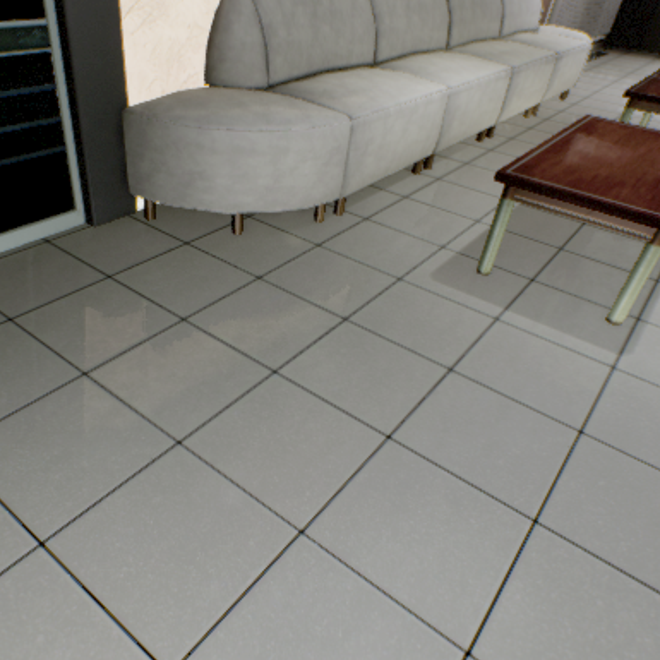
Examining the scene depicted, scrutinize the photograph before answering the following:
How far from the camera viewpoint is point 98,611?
1260 millimetres

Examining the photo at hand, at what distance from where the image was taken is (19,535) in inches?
54.3

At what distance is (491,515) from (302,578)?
62 centimetres

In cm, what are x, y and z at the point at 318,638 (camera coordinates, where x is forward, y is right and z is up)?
(130, -4, -75)

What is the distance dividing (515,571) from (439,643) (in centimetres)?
33

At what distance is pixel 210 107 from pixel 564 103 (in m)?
5.26

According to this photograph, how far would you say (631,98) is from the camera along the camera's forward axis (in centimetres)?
461

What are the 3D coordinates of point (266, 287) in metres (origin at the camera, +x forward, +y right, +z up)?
(2.60, -0.32, 0.20)

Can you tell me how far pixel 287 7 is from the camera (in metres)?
3.20

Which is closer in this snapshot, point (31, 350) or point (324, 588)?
point (324, 588)

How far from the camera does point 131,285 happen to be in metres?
2.45

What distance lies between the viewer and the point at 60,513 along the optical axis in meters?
1.45

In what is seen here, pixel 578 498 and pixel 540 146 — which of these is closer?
pixel 578 498

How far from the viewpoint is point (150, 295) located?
7.89 ft

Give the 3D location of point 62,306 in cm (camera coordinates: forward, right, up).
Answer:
(225, -116, 10)

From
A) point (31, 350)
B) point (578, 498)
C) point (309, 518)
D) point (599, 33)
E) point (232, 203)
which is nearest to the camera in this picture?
point (309, 518)

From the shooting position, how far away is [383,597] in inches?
55.9

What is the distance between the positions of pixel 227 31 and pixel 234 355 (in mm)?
1906

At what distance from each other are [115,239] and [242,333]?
1048 millimetres

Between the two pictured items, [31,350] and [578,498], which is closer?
[578,498]

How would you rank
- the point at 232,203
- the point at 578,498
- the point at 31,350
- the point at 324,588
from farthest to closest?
the point at 232,203 → the point at 31,350 → the point at 578,498 → the point at 324,588

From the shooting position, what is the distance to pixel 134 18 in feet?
8.61

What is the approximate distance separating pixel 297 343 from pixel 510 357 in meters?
0.89
